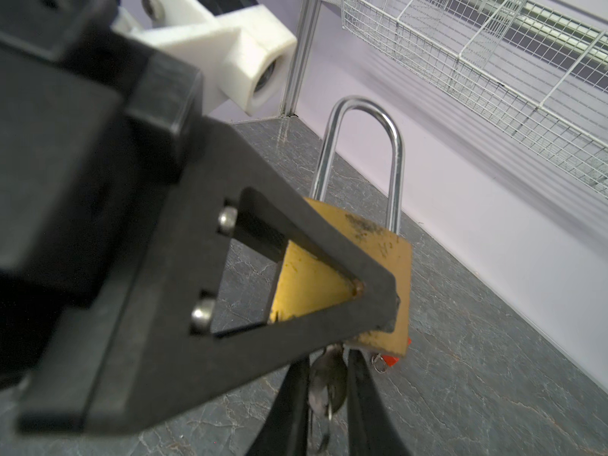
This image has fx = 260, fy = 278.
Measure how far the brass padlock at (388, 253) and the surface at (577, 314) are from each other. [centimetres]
Estimated: 60.6 cm.
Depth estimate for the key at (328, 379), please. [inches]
Around 3.4 in.
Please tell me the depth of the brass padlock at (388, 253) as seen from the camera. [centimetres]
Looks like 10.2 cm.
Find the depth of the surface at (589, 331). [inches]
About 17.2 in.
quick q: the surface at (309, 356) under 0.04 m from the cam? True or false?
False.
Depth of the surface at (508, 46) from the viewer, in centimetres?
39.1 cm or so.
